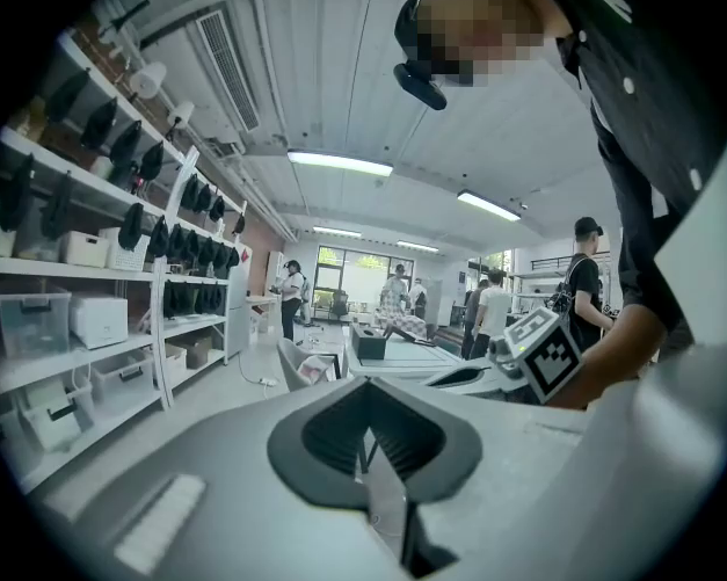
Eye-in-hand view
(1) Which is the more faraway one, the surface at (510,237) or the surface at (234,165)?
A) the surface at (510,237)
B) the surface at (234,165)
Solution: A
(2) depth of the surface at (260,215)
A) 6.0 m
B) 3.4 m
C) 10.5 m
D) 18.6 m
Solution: B
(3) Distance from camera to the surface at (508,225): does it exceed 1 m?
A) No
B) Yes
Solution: B
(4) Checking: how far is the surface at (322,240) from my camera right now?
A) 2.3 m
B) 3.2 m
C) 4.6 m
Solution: C
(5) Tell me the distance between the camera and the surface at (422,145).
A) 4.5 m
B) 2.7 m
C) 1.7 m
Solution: C
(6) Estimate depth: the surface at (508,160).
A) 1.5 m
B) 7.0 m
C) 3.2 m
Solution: A
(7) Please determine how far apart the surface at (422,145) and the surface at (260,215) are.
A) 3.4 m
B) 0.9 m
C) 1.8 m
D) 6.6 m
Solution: A
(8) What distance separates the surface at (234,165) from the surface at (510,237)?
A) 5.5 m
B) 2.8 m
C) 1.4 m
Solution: A
